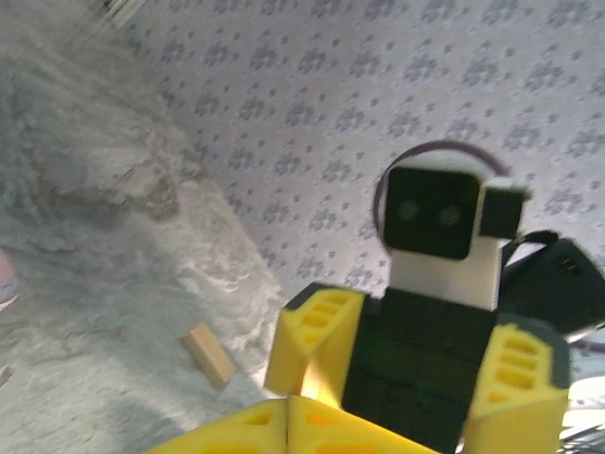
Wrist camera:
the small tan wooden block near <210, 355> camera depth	415 mm
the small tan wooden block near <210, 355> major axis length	63 mm
